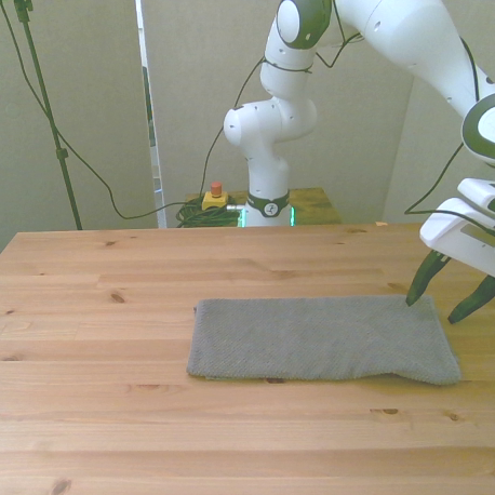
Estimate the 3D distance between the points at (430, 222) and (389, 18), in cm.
31.6
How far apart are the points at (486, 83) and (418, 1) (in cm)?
17.2
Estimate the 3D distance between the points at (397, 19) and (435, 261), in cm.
36.5
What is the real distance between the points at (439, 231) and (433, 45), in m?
0.298
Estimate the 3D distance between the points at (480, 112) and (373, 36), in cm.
21.6
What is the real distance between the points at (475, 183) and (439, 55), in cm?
23.2
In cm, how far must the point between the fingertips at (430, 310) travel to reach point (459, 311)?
4.5
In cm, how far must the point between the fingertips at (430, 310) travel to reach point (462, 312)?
4.6
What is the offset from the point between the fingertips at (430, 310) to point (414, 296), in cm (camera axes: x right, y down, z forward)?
-3.8, -2.5, -2.5
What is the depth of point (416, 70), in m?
0.684
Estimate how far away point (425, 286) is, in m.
0.634
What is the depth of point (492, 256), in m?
0.599
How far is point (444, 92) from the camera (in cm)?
69.7
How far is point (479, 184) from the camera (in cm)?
57.1
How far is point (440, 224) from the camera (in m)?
0.579
